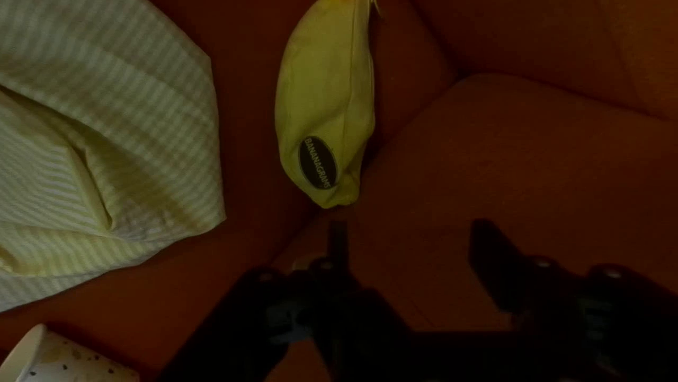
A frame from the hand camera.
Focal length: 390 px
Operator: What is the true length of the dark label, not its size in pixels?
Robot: 5.0 centimetres
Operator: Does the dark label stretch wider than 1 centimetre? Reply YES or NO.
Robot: YES
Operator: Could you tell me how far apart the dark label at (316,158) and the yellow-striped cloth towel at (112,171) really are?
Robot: 16.1 centimetres
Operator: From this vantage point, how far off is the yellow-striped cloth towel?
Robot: 29.2 centimetres
